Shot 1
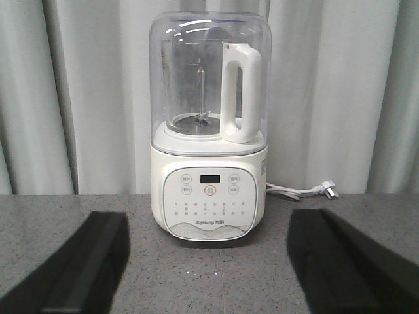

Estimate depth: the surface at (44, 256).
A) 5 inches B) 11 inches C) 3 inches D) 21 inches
D
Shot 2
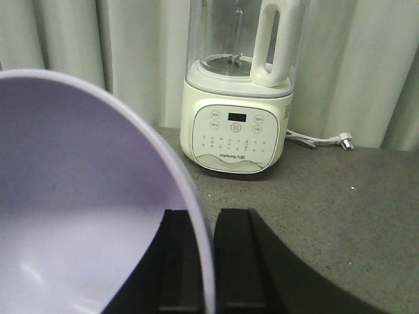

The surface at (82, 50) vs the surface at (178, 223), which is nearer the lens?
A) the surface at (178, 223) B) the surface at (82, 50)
A
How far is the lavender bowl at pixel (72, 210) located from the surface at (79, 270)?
1 inch
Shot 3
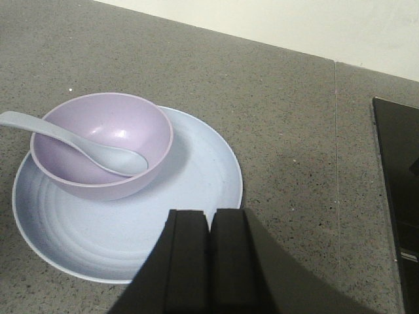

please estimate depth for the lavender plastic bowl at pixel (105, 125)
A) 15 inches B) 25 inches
A
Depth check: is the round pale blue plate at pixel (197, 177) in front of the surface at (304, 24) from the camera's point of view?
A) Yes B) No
A
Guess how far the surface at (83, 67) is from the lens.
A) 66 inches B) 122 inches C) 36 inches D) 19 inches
D
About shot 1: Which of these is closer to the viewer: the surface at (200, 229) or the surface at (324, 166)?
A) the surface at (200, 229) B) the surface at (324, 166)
A
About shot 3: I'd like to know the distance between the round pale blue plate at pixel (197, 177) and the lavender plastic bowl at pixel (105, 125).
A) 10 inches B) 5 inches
B
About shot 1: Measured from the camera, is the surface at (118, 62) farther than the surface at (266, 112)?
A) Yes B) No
A
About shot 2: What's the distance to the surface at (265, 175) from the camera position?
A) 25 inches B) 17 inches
A
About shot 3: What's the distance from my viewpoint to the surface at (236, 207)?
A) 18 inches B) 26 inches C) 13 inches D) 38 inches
C
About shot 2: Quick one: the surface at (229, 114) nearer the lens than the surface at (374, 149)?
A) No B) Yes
B
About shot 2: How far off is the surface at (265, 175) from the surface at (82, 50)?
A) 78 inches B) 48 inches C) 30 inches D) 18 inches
D
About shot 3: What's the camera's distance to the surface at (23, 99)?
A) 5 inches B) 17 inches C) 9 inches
B
